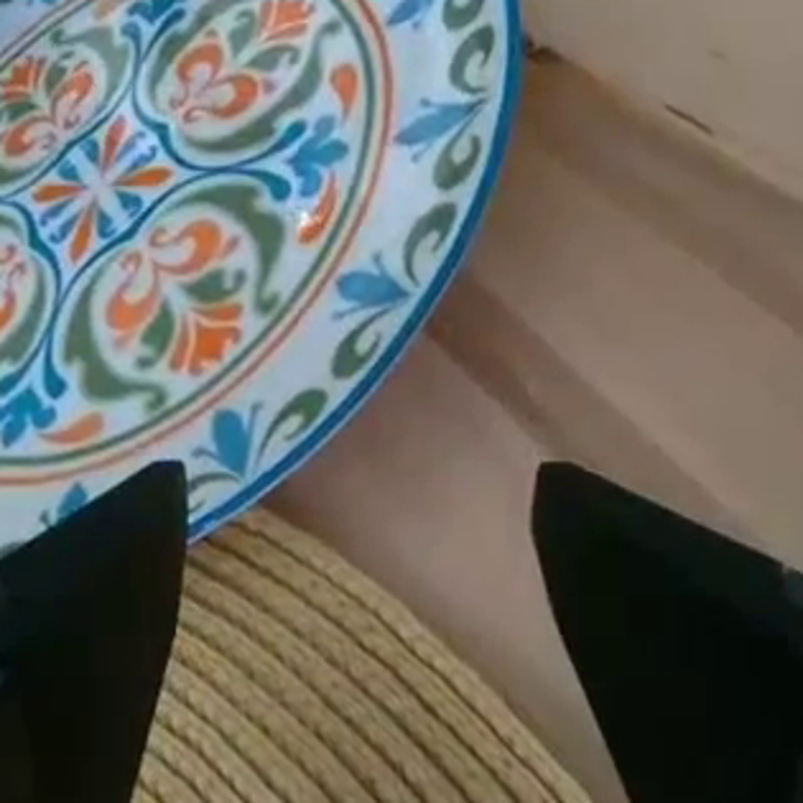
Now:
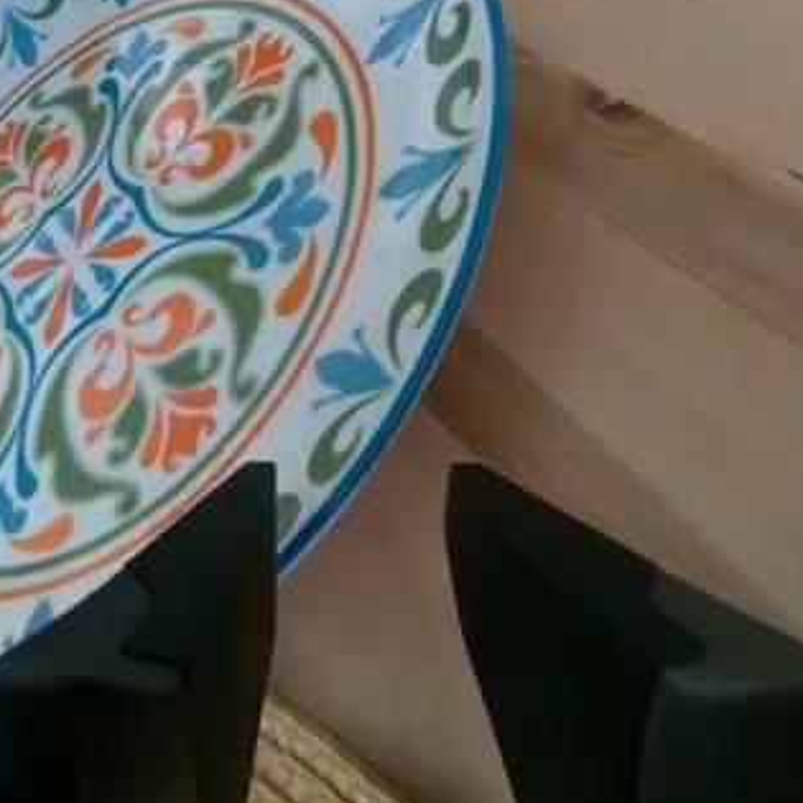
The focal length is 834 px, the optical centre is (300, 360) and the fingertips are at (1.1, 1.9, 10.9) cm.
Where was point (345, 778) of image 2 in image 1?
[390, 611]
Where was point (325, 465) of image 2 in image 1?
[347, 363]
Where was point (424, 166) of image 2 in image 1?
[438, 117]
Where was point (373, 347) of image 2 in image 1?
[390, 268]
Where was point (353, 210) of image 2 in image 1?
[370, 152]
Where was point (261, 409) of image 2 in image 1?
[284, 320]
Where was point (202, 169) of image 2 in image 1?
[226, 110]
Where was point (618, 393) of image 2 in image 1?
[597, 331]
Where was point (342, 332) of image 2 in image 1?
[361, 256]
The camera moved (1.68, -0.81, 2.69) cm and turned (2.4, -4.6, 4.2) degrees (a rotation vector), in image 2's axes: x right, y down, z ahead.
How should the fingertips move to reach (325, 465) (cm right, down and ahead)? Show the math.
Match in image 1: (347, 363)
Lens distortion: small
With the camera's turn undone = (347, 363) rotated by (-2.4, 4.6, -4.2) degrees = (416, 392)
Parallax in x = 416 - 325 = 91 px
Pixels from centre = 416 - 300 = 116 px
Depth = (focal length × move right - pixels from centre × move ahead) / parallax = (834 × 1.68 - 116 × 2.69) / 91 = (1401.12 - 312.04) / 91 = 1089.08 / 91 = 12.0 cm
Right of the camera = (x - centre x) × depth / focal length = (325 - 300) × 12.0 / 834 = 0.4 cm
Down from the camera = (y - centre y) × depth / focal length = (465 - 360) × 12.0 / 834 = 1.5 cm
From the fingertips = (right, down, depth) - fingertips = (0.4, 1.5, 12.0) - (1.1, 1.9, 10.9) = (-0.7, -0.4, 1.1) cm
If I closed now, would that point be between the fingertips? maybe
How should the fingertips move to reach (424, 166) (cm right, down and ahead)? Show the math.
Match in image 1: (438, 117)
Lens distortion: small
With the camera's turn undone = (438, 117) rotated by (-2.4, 4.6, -4.2) degrees = (489, 139)
Parallax in x = 489 - 424 = 65 px
Pixels from centre = 489 - 300 = 189 px
Depth = (focal length × move right - pixels from centre × move ahead) / parallax = (834 × 1.68 - 189 × 2.69) / 65 = (1401.12 - 508.41) / 65 = 892.71 / 65 = 13.7 cm
Right of the camera = (x - centre x) × depth / focal length = (424 - 300) × 13.7 / 834 = 2.0 cm
Down from the camera = (y - centre y) × depth / focal length = (166 - 360) × 13.7 / 834 = -3.2 cm
From the fingertips = (right, down, depth) - fingertips = (2.0, -3.2, 13.7) - (1.1, 1.9, 10.9) = (0.9, -5.1, 2.8) cm
If I closed now, would that point be between the fingertips? no
